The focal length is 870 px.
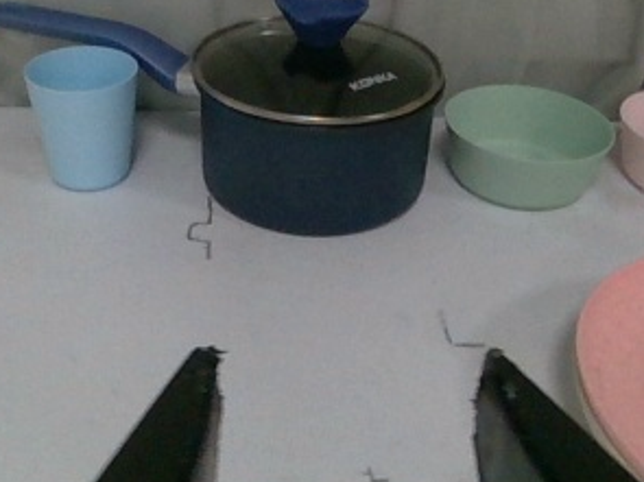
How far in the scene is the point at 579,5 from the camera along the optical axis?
0.666 meters

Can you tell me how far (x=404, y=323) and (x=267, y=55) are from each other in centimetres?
20.4

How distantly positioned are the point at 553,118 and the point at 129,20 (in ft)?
1.082

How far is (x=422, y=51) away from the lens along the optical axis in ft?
1.994

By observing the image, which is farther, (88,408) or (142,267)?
(142,267)

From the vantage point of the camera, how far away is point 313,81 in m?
0.554

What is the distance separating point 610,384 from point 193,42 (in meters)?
0.383

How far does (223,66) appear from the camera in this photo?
0.569 metres

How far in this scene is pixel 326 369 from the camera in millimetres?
478

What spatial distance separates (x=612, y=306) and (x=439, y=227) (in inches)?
5.44

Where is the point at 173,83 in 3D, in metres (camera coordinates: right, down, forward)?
(-0.105, -0.111, 0.602)

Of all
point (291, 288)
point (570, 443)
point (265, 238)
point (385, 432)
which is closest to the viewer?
point (570, 443)

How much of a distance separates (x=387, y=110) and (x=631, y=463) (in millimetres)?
244

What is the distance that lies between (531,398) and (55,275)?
475 mm

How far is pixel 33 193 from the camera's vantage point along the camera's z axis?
0.603 m

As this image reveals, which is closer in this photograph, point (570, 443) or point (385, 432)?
point (570, 443)

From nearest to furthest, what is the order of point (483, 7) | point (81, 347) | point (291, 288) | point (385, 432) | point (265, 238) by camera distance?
point (385, 432), point (81, 347), point (291, 288), point (265, 238), point (483, 7)

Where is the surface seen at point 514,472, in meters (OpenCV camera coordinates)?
(0.019, 0.023, 0.089)

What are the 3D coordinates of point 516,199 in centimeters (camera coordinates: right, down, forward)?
(13.3, -3.0, 61.5)

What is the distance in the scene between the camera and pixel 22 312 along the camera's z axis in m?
0.503

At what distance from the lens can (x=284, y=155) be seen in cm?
53.9

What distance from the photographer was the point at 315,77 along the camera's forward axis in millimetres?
559

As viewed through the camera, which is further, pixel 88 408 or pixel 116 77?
pixel 116 77
